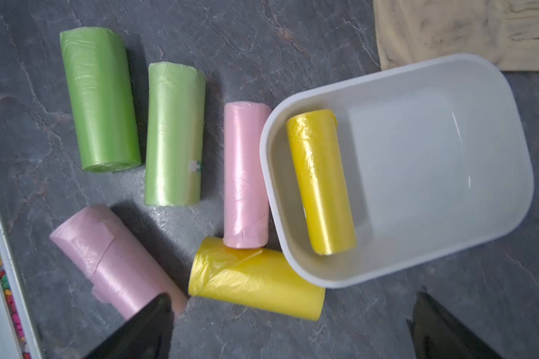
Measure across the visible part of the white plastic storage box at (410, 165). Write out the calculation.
Physical span ≈ 23.8 cm
Opposite edges: (270, 203), (524, 136)
Span in the image = √((524 − 270)² + (203 − 136)²) = 263 px
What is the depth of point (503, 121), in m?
0.23
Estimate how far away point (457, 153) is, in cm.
28.7
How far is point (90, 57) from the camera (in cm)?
22.8
